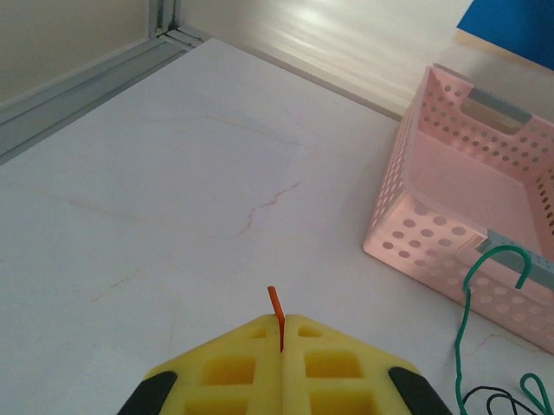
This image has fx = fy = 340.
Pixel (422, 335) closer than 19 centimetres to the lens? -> No
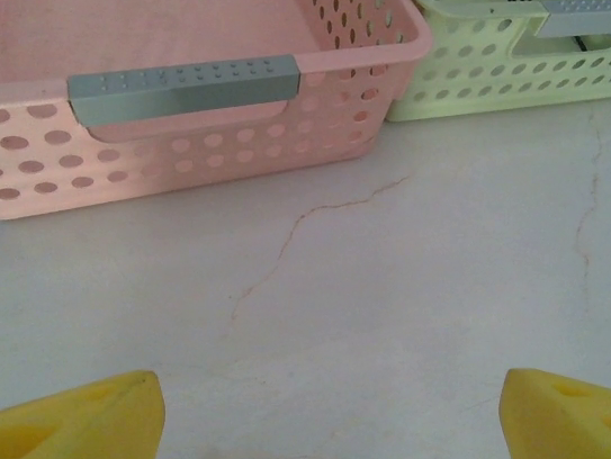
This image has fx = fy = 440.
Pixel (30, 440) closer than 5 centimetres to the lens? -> No
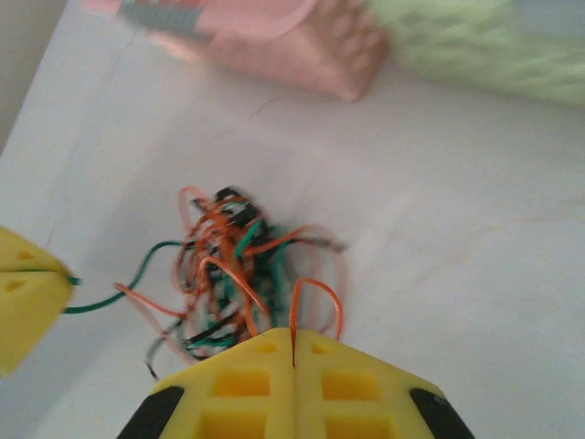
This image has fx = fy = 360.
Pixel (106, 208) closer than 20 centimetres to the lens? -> No
